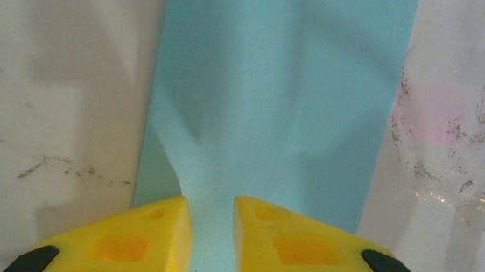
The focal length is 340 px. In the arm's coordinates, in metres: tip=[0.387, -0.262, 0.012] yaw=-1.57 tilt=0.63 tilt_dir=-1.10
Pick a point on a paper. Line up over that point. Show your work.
Paper: pixel (277, 73)
Spot straight below the gripper: (207, 211)
Gap right in the picture: about 0.024 m
Gap up in the picture: about 0.037 m
Picture right, in the arm's axes = (cos(yaw), sin(yaw)) = (cos(-1.57), sin(-1.57)) = (0.001, -1.000)
Picture up, in the arm's axes = (-sin(yaw), cos(yaw)) = (1.000, 0.001)
Move = gap right * picture right + gap up * picture up = 0.024 * (0.001, -1.000) + 0.037 * (1.000, 0.001) = (0.037, -0.024) m
Target = tip + move = (0.387, -0.262) + (0.037, -0.024) = (0.424, -0.286) m
Distance to move = sqrt(0.037^2 + (-0.024)^2) = 0.044 m
Lined up before the move (within 0.02 m)? 0.044 >= 0.02, so no
